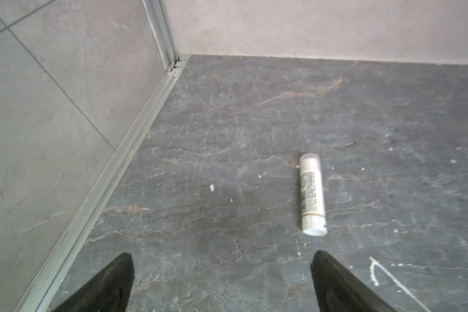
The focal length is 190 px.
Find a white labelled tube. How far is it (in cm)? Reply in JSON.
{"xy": [312, 194], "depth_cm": 22.8}
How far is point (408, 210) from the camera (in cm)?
22.8
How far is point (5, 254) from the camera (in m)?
0.24
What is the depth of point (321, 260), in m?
0.09
